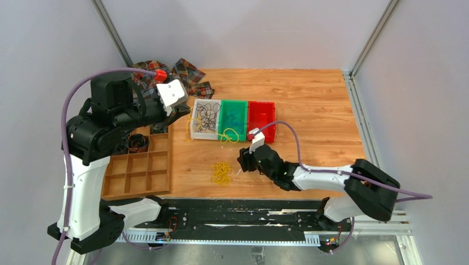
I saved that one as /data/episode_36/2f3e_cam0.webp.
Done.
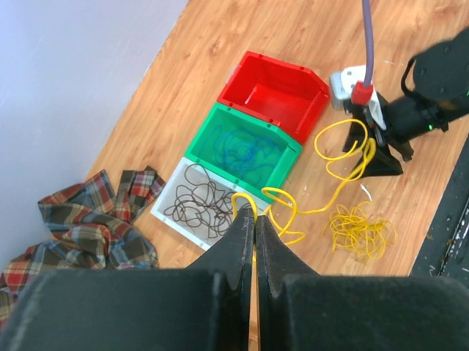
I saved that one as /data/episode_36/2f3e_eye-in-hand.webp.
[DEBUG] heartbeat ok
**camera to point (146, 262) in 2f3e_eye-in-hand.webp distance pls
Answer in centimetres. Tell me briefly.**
Estimated at 62.8 centimetres.

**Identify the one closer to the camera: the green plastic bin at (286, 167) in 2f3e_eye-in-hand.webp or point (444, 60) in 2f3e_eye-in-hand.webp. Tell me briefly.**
Pretty sure it's point (444, 60) in 2f3e_eye-in-hand.webp.

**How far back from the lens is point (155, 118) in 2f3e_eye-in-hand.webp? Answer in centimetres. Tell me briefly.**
It's 75.1 centimetres away.

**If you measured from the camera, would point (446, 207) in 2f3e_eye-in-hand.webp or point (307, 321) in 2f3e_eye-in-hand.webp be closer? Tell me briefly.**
Point (307, 321) in 2f3e_eye-in-hand.webp is closer.

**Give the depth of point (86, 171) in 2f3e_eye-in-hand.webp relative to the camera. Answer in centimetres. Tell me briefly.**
About 77.2 centimetres.

